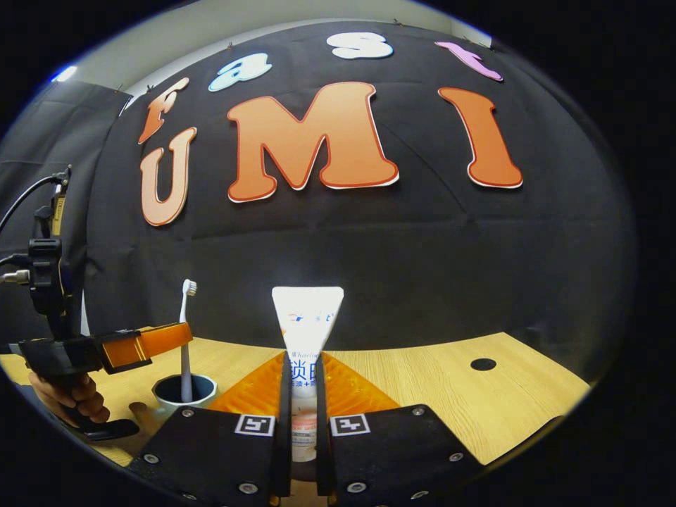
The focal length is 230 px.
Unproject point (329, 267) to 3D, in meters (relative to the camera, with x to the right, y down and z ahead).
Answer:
(-0.016, 0.034, 0.479)

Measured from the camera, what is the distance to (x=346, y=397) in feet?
0.277

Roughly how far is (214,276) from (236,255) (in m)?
0.103

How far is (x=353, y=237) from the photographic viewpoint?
460mm

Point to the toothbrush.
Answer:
(186, 367)

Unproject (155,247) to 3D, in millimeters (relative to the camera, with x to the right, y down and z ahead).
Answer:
(-579, -27, 558)

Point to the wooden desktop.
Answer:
(481,405)

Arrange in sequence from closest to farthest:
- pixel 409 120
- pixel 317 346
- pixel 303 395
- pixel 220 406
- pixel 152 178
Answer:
pixel 220 406 < pixel 303 395 < pixel 317 346 < pixel 409 120 < pixel 152 178

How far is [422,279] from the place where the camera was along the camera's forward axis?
45.4 centimetres

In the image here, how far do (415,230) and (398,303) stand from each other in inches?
6.96

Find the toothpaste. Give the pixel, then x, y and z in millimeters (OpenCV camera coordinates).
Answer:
[305, 331], at (-19, 56, 137)

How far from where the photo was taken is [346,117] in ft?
1.349

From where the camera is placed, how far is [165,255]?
552mm

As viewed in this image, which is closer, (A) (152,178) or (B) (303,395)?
(B) (303,395)

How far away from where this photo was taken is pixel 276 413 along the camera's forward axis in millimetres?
68

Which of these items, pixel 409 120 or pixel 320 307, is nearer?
pixel 320 307

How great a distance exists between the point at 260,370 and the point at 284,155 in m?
0.470

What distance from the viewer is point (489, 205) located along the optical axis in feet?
1.320

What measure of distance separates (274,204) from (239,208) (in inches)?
3.66

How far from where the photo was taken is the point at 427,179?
416 mm
